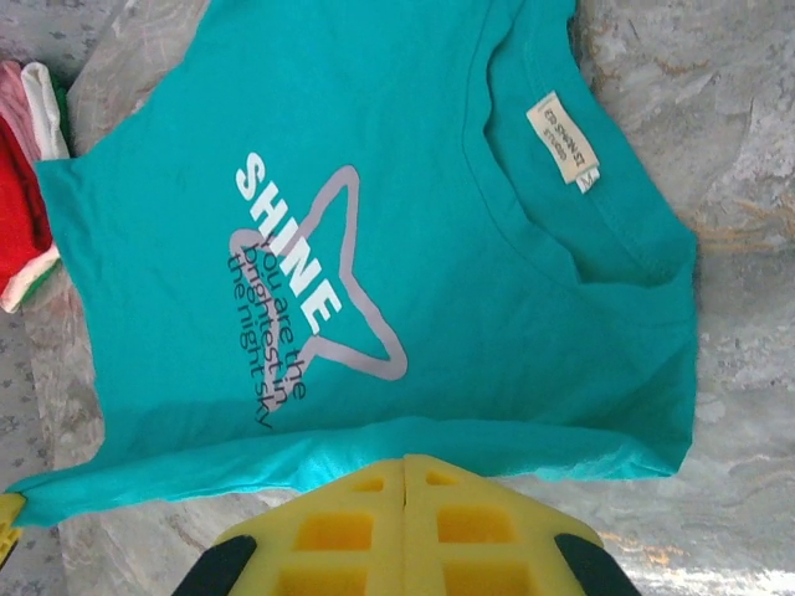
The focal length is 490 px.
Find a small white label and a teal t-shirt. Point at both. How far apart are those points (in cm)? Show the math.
Small white label: pixel (555, 129), depth ~ 22.1 cm
Teal t-shirt: pixel (338, 263), depth ~ 30.7 cm
Gap in the image plane ~ 12.3 cm
Depth gap = 30.7 - 22.1 = 8.6 cm
Straight-line distance = sqrt(gap in the image plane**2 + depth gap**2) = sqrt(12.3**2 + 8.6**2) = 15.0 cm
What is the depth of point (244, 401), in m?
0.370
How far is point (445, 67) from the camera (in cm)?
25.3
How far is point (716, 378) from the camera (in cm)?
19.0
